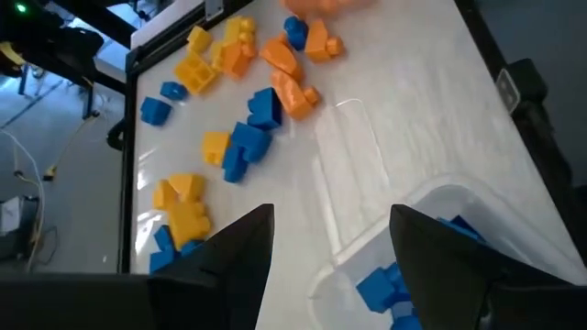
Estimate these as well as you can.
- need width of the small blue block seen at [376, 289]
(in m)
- 0.034 metres
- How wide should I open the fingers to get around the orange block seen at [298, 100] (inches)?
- 1.9 inches
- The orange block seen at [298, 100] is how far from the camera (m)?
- 0.474 metres
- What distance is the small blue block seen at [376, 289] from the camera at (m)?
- 0.321 metres
